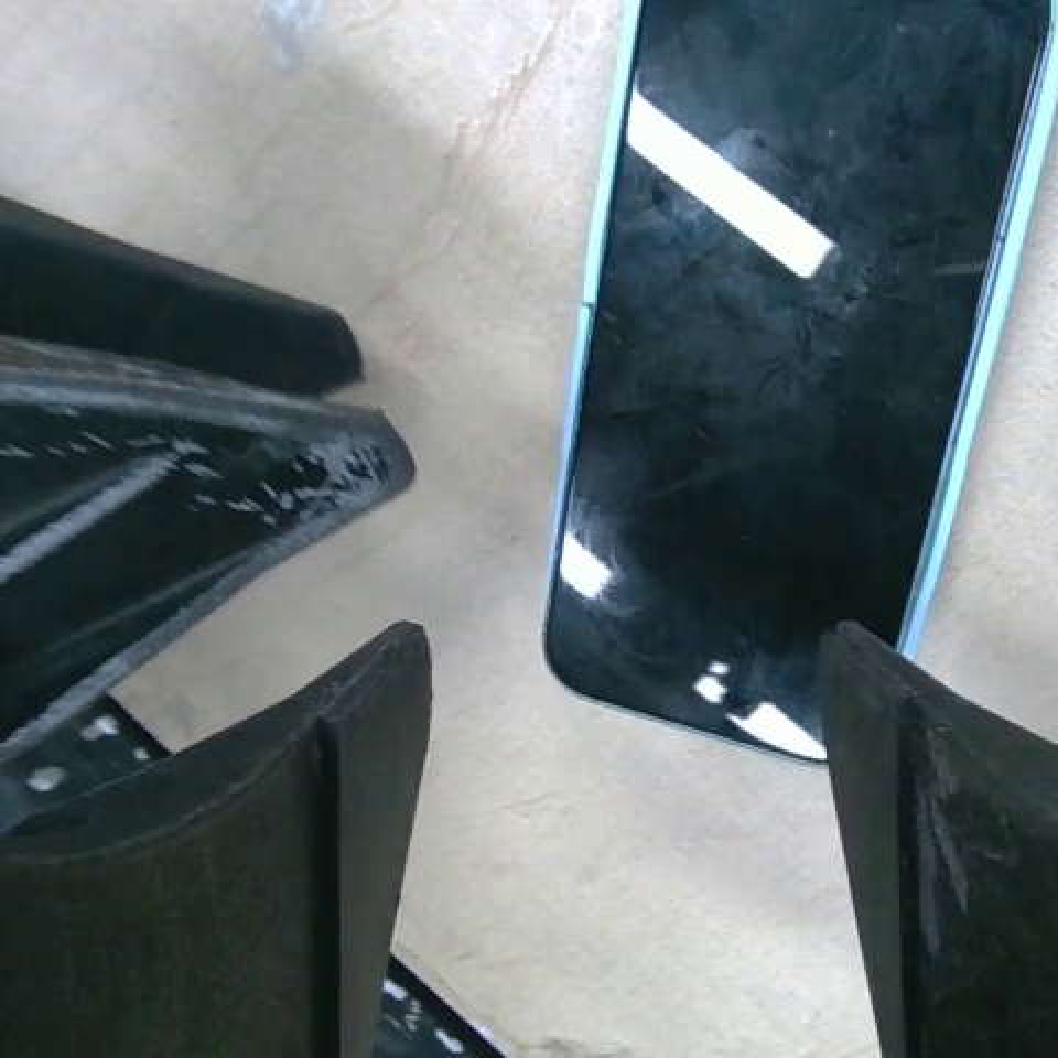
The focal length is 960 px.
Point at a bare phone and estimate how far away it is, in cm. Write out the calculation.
Position in the image: (827, 126)
Endpoints: (582, 310), (984, 389)
Apparent span = sqrt((984 - 582)^2 + (389 - 310)^2) = 410 px
Actual span ≈ 7.5 cm
Depth = focal length * actual span / apparent span = 960 * 7.5 / 410 = 17.6 cm
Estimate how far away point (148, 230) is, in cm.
22.4
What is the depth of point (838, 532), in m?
0.180
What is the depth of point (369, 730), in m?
0.113
